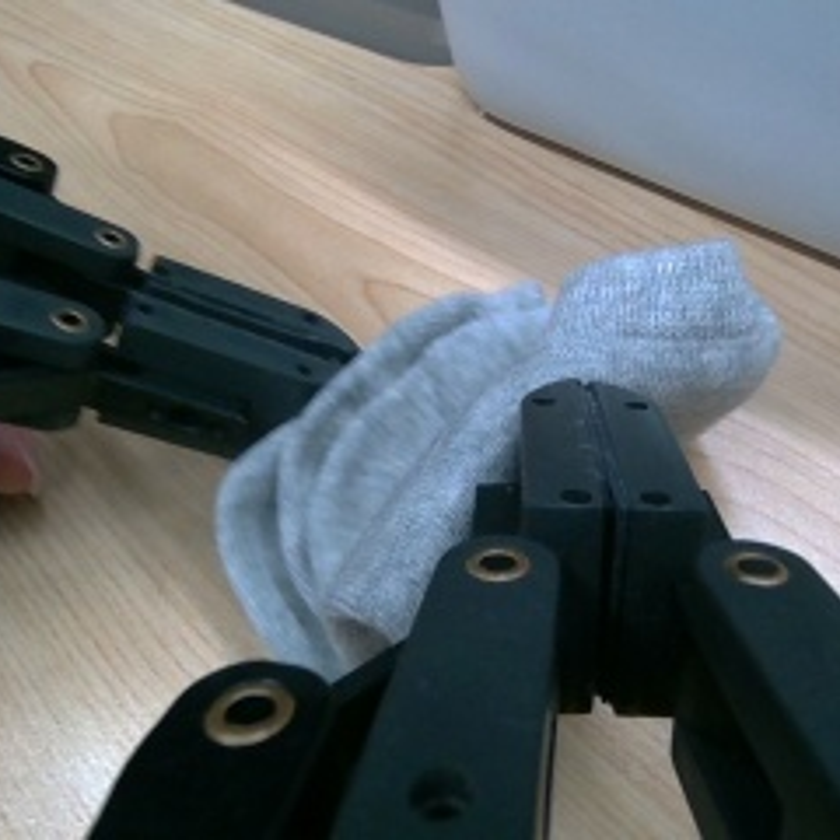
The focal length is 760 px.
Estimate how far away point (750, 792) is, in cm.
6.1
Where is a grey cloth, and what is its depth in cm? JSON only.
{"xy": [348, 495], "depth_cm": 10.6}
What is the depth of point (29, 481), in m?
0.154
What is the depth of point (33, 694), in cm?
13.5
